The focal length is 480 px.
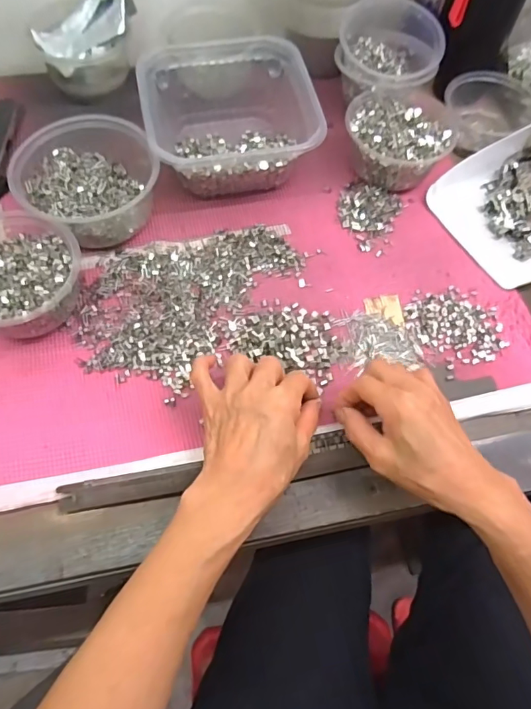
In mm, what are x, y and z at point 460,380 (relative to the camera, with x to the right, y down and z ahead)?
(177, 23, 432)

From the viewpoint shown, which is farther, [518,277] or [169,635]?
[518,277]

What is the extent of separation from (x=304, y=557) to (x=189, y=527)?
24.7 centimetres

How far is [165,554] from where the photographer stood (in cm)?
30.8

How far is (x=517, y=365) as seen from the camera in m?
0.44

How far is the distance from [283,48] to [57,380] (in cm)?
41.4

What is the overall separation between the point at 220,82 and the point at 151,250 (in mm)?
246

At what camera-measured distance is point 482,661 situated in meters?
0.49

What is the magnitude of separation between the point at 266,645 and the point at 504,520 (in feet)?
0.98

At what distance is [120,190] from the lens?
1.622ft

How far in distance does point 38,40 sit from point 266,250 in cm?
36.5

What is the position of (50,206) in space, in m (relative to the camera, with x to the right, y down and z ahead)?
(-0.200, -0.138, 0.444)

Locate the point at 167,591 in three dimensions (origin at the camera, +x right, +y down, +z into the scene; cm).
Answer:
(-6.1, 14.7, 29.5)

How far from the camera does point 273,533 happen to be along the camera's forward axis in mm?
382

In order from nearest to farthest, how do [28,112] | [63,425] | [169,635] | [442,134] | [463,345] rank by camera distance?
[169,635] → [63,425] → [463,345] → [442,134] → [28,112]

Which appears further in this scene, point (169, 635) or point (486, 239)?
point (486, 239)

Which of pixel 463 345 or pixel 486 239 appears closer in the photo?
pixel 463 345

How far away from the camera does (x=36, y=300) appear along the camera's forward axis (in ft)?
1.30

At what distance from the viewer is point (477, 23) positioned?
1.784 ft

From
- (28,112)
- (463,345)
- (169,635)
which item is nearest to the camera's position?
(169,635)

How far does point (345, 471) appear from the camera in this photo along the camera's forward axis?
397 millimetres

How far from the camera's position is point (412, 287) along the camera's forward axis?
0.47m

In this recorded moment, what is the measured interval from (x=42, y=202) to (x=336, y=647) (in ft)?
1.70
